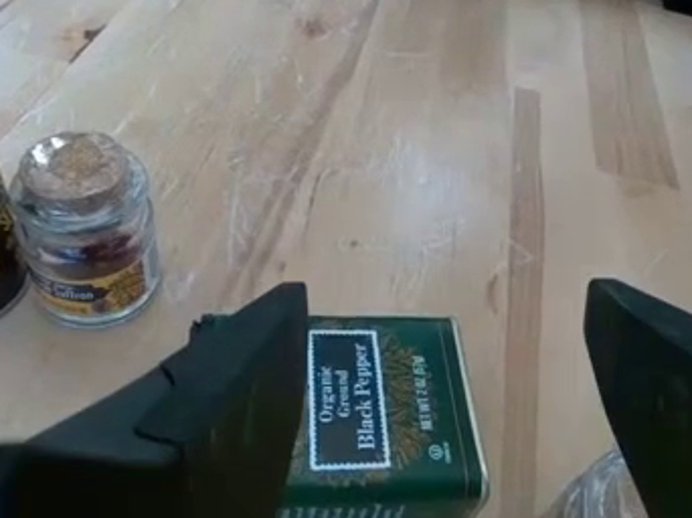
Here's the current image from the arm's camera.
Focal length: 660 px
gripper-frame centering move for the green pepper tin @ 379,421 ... left by 1.3 cm and down by 6.3 cm
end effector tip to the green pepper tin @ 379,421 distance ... 8.2 cm
